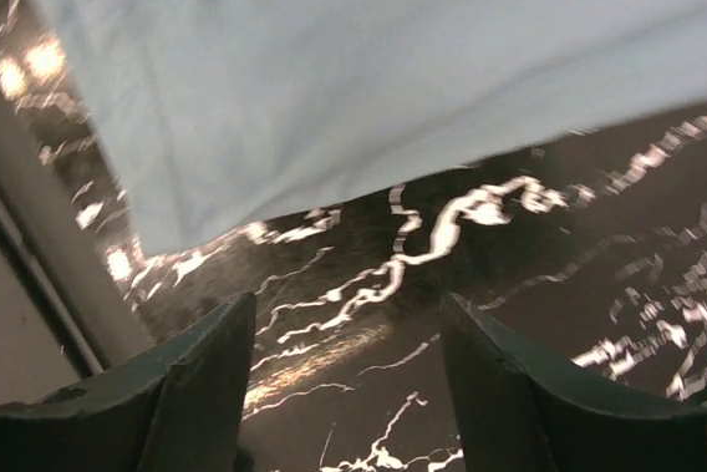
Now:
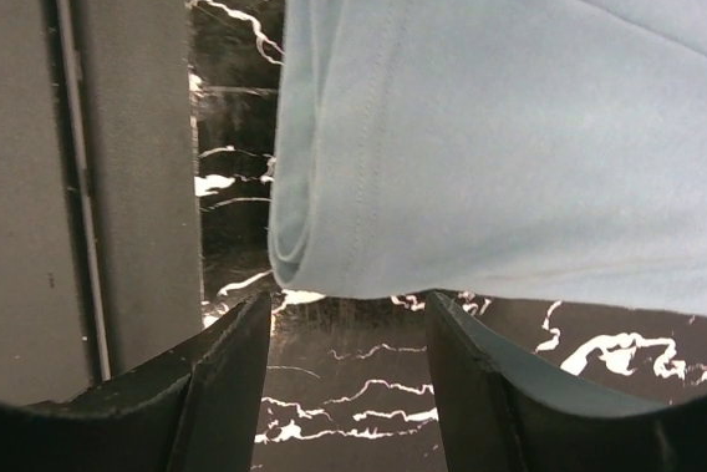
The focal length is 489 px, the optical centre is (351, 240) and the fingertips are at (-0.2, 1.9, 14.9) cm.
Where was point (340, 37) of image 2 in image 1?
[106, 81]
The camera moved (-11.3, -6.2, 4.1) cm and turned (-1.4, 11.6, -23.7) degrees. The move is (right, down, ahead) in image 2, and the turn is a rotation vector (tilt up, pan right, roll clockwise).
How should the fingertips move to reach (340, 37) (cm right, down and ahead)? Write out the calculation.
In image 1: (106, 81)
Lens distortion: small
Corrected for the turn = (106, 81) rotated by (1.4, -11.6, 23.7) degrees = (70, -70)
Parallax in x = 70 - 340 = -270 px
Pixels from centre = 70 - 351 = -281 px
Depth = (focal length * move right - pixels from centre * move ahead) / parallax = (489 * (-11.3) - (-281) * 4.1) / (-270) = (-5525.7 - (-1152.1)) / (-270) = -4373.6 / (-270) = 16.2 cm
Right of the camera = (x - centre x) * depth / focal length = (340 - 351) * 16.2 / 489 = -0.4 cm
Down from the camera = (y - centre y) * depth / focal length = (37 - 240) * 16.2 / 489 = -6.7 cm
From the fingertips = (right, down, depth) - fingertips = (-0.4, -6.7, 16.2) - (-0.2, 1.9, 14.9) = (-0.2, -8.6, 1.3) cm
Between the fingers? no
